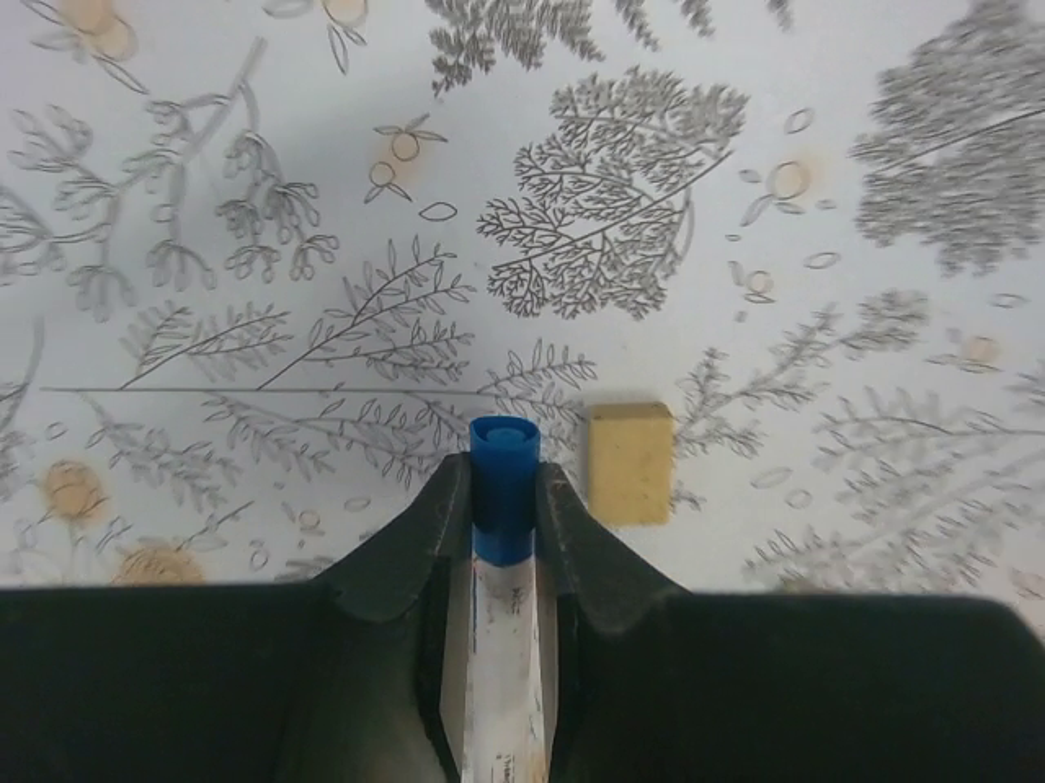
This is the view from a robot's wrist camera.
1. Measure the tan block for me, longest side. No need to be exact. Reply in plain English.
Probably 35 millimeters.
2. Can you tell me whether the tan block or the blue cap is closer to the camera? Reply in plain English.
Pretty sure it's the blue cap.
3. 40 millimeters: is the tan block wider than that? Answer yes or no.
no
